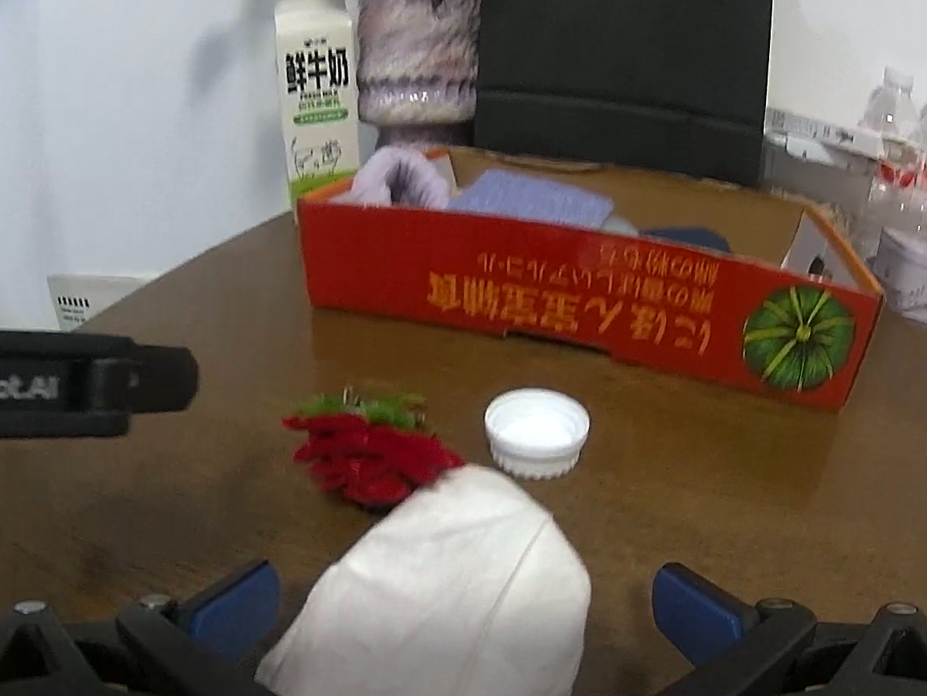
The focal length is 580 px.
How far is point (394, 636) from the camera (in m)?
0.115
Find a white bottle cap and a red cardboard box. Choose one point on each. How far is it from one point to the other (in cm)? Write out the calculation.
White bottle cap: at (537, 430), depth ≈ 22.0 cm
Red cardboard box: at (591, 291), depth ≈ 27.9 cm
Gap across the image ≈ 7.8 cm
Depth gap = 27.9 − 22.0 = 5.9 cm
Distance = √(gap across the image² + depth gap²) = √(7.8² + 5.9²) = 9.8 cm
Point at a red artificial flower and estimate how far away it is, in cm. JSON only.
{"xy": [374, 461], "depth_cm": 18.4}
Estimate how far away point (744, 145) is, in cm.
39.5
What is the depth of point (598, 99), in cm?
42.3
